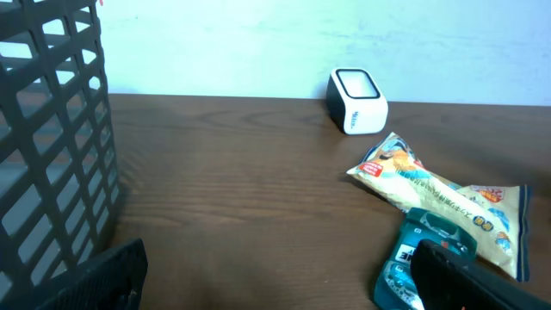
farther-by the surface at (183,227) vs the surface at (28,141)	0.174 m
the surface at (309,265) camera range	0.292 m
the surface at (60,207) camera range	0.185 m
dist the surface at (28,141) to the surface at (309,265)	0.252 m
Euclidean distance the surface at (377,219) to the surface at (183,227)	0.237 m
